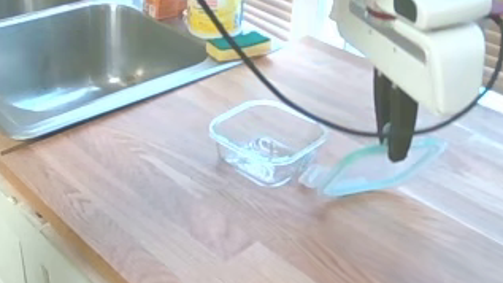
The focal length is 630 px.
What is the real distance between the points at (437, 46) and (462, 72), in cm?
3.1
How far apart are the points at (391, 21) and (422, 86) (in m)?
0.06
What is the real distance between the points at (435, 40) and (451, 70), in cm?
2.8
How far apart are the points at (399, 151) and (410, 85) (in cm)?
11.0
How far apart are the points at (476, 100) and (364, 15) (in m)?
0.15
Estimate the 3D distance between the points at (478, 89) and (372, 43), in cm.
12.5
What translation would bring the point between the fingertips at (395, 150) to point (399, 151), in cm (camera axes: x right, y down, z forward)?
0.0, 0.1, -1.0
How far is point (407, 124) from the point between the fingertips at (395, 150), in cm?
4.3
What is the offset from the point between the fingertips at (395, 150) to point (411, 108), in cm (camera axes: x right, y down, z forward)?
0.0, -4.3, -4.6
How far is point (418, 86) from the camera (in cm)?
54.4
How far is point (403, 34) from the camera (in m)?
0.55
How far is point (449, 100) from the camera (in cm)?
50.9
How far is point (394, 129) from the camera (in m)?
0.62
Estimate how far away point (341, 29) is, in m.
0.67
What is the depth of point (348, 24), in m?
0.65
